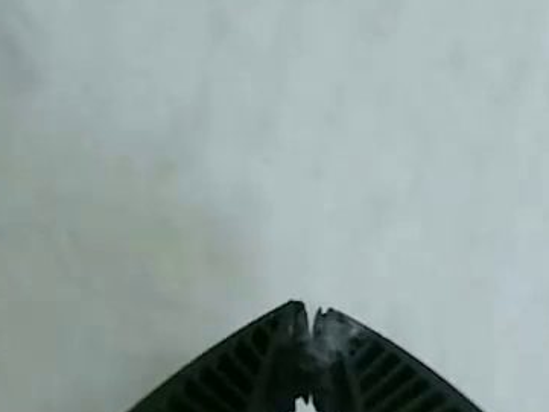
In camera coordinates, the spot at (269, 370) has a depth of 11 centimeters.
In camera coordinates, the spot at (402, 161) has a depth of 16 centimeters.
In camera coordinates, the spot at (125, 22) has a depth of 15 centimeters.
